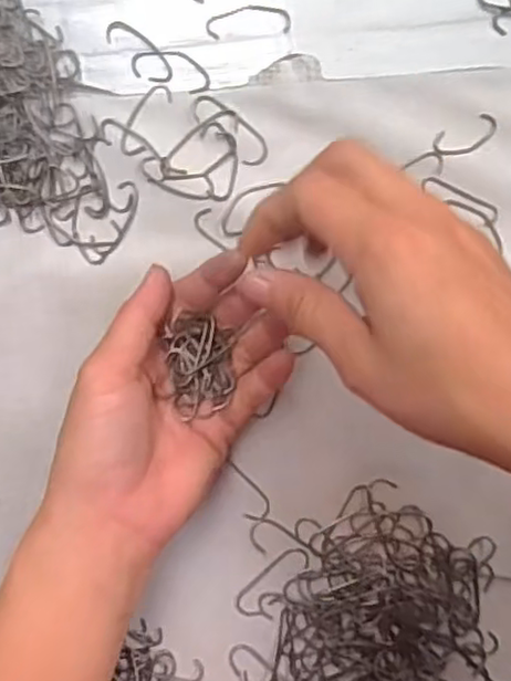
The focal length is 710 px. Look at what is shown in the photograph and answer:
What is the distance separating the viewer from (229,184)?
1.107ft

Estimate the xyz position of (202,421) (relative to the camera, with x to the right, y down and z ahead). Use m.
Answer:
(-0.024, 0.036, 0.321)

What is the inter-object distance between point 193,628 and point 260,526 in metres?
0.062

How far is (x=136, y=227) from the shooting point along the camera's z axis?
13.40 inches

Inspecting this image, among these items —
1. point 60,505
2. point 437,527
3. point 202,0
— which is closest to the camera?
point 60,505

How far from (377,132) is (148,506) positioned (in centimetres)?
20.0

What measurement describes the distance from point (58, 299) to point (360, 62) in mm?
184

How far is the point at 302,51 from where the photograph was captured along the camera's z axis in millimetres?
330

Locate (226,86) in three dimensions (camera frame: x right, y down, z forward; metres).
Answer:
(-0.014, -0.121, 0.331)

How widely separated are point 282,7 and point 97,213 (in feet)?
0.434

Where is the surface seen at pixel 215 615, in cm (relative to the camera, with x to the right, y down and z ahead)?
(-2.0, 13.7, 36.6)

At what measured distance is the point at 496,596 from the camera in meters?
0.365

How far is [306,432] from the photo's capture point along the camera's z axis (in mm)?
355

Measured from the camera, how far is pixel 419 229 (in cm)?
21.9

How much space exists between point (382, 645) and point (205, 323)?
0.187 meters

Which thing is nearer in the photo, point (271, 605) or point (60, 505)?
point (60, 505)

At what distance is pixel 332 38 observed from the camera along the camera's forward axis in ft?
1.081

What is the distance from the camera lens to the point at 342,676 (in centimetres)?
37.0

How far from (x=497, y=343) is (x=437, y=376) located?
0.020 m

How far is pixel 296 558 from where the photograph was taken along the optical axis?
36.4 centimetres

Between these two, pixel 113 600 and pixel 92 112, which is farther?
pixel 92 112

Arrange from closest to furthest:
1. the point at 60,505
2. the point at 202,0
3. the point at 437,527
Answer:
the point at 60,505
the point at 202,0
the point at 437,527
